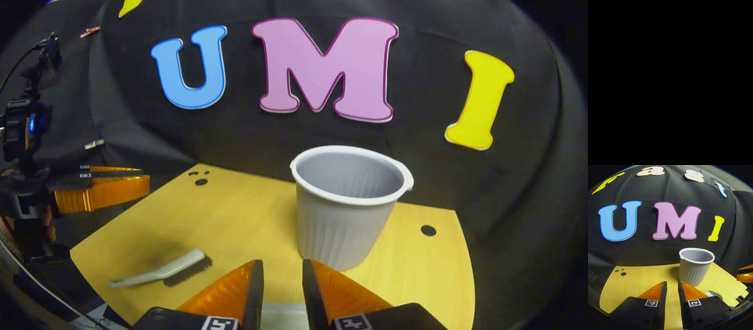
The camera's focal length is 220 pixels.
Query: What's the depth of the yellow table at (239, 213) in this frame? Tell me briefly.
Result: It's about 605 millimetres away.
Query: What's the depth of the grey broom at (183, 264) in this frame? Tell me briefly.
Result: It's about 347 millimetres away.
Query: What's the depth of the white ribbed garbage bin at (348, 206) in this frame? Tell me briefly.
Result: It's about 298 millimetres away.
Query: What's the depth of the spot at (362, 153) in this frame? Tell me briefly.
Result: It's about 463 millimetres away.
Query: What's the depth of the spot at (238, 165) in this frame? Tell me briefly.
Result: It's about 800 millimetres away.
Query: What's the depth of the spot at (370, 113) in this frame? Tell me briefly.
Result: It's about 489 millimetres away.
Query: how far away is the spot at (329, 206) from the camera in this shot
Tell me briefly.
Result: Somewhere near 315 millimetres.
